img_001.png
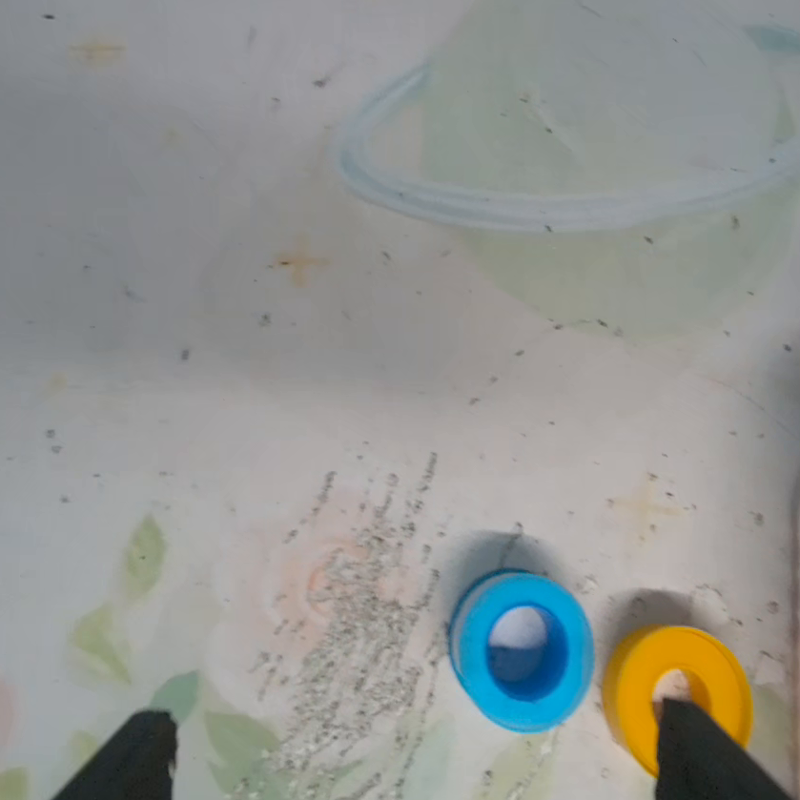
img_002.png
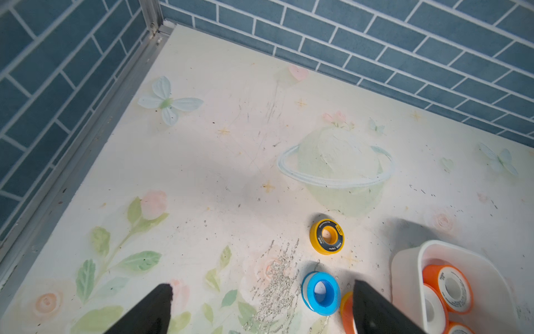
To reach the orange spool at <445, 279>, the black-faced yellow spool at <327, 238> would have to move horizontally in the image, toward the right.
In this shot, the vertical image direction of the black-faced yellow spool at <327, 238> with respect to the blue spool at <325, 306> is up.
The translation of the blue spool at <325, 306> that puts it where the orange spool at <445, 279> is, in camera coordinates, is 8.8 in right, 0.6 in up and 1.8 in forward.
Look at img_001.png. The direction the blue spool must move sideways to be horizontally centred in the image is left.
